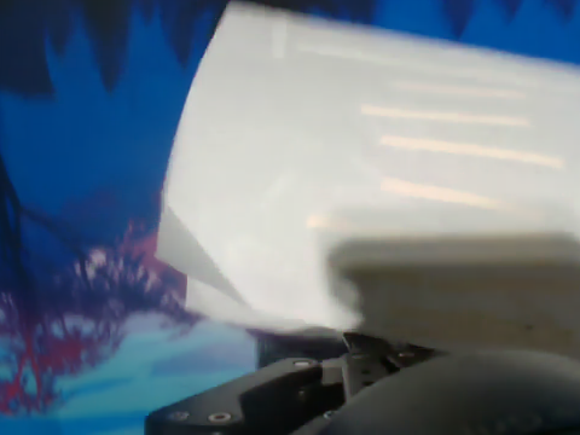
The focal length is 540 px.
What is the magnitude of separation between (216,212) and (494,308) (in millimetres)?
143

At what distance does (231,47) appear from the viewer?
263 millimetres

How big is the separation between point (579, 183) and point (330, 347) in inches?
5.53

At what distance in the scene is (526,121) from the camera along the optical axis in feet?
0.823

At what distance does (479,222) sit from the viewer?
0.850 feet

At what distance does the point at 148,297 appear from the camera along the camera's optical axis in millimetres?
289

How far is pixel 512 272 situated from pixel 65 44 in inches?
9.62

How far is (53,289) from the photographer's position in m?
0.292

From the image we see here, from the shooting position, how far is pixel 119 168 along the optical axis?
280mm

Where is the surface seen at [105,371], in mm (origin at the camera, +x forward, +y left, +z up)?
(297, 101, -84)

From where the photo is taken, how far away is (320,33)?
25.9 centimetres

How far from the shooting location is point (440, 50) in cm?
25.7

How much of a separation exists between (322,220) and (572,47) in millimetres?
139

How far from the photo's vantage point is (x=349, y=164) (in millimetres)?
264

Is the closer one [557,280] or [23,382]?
[557,280]

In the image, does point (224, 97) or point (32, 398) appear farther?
point (32, 398)

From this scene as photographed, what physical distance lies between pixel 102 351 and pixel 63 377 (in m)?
0.028

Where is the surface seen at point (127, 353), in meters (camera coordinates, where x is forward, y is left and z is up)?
(0.294, 0.088, -0.074)

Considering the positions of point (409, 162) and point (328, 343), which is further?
point (328, 343)

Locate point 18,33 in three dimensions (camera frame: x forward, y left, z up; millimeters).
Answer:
(273, 137, 93)

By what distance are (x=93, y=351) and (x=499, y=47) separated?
257 millimetres
